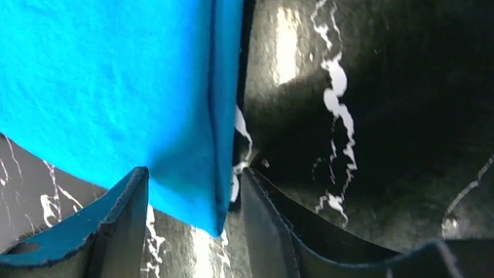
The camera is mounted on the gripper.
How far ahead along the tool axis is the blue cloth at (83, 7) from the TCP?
5.3cm
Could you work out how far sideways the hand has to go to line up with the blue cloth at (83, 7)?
left by 4.4cm
